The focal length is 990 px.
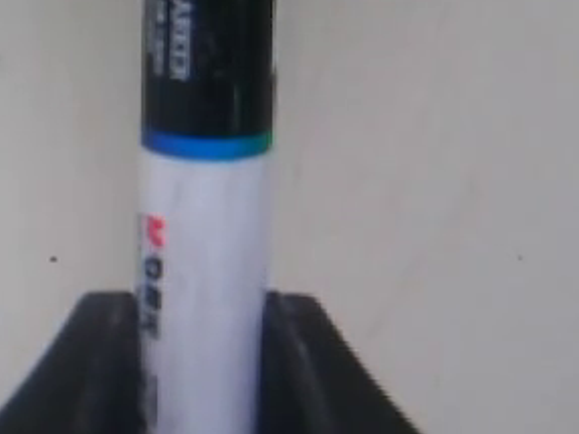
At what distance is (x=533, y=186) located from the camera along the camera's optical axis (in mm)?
174

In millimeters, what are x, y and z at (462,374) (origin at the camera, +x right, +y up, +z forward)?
(32, -29, 193)

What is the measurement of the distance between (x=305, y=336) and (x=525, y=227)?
0.08 metres

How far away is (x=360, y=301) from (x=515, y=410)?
36mm

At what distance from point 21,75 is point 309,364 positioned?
0.09 meters

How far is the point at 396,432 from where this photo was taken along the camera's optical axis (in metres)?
0.09

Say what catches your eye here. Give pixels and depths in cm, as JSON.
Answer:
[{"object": "marker", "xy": [206, 65], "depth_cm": 9.5}]

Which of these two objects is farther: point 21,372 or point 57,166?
point 21,372

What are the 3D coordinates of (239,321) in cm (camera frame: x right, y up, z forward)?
(-0.5, -1.1, 10.5)

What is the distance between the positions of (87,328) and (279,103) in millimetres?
74

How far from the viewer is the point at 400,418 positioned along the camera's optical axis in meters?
0.09

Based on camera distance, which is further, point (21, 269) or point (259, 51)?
point (21, 269)

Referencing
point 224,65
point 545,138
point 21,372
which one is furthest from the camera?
point 21,372

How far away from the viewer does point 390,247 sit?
0.18 meters

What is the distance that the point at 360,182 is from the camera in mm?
175

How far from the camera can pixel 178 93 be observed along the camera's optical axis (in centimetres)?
9.6

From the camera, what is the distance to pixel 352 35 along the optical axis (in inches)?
6.40

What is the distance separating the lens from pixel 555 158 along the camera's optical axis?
171mm
